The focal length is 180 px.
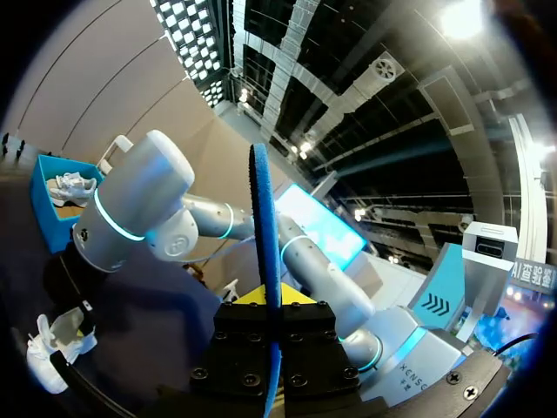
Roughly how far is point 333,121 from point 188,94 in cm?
515.0

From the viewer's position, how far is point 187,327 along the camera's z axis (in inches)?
22.11

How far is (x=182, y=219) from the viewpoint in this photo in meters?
0.27

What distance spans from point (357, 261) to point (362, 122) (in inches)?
201.62

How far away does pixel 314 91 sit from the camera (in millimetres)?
5055

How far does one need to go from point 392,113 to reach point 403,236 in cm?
588.9

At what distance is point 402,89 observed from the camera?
10.320 ft

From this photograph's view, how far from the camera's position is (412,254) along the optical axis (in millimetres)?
7405

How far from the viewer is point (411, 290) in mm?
2002

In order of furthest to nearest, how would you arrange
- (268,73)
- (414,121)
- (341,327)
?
(268,73) → (414,121) → (341,327)

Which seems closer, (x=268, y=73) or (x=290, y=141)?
(x=268, y=73)

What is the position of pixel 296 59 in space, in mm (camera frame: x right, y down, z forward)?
(596, -4748, 4208)

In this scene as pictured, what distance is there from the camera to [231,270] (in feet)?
7.12

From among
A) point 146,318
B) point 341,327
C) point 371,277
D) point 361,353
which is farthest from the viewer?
point 371,277

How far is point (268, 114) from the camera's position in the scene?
829.0 centimetres

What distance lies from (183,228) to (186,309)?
1.976 feet

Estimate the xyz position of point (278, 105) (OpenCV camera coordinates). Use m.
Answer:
(0.082, -4.730, 7.138)

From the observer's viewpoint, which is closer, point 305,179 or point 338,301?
point 338,301

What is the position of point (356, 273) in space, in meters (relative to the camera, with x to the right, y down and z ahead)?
(1.082, 0.814, 2.261)

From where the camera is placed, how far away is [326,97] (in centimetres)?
492.7

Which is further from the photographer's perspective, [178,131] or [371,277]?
[371,277]

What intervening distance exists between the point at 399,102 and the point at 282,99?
4689mm

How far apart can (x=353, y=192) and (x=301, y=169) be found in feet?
10.56
